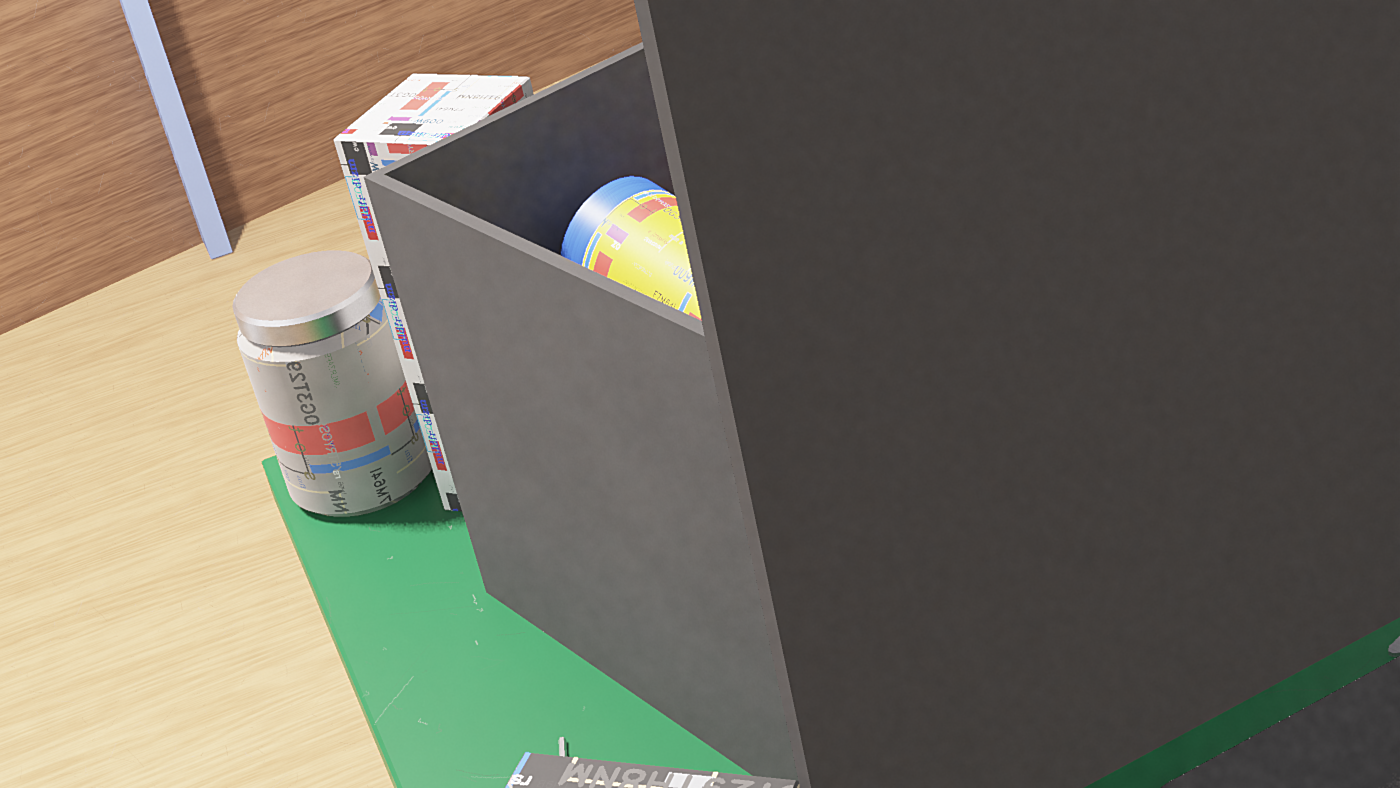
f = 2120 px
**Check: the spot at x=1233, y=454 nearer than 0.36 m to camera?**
nope

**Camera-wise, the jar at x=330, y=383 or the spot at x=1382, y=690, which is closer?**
spot at x=1382, y=690

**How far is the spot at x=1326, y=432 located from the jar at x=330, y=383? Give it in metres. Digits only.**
0.543

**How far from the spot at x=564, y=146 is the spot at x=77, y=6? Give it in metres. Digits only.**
2.322

